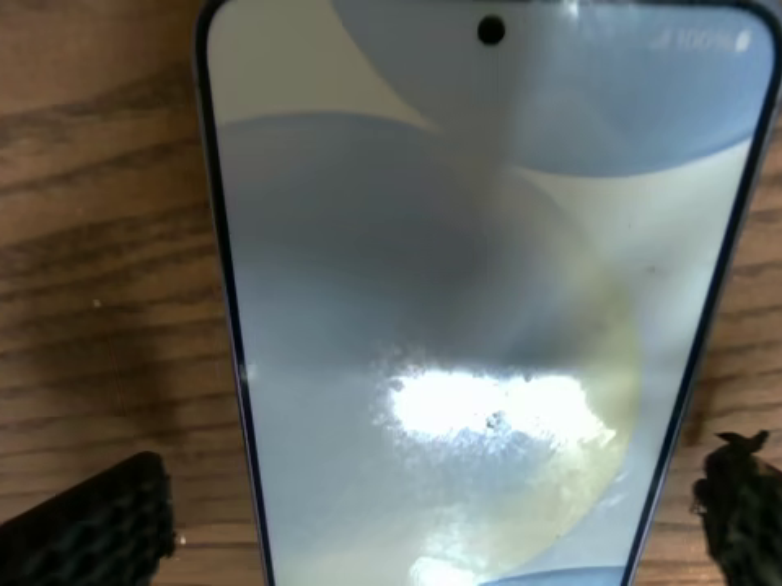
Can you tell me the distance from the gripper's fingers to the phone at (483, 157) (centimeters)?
5.8 cm

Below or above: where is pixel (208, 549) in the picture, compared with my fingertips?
below

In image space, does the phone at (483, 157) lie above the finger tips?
yes

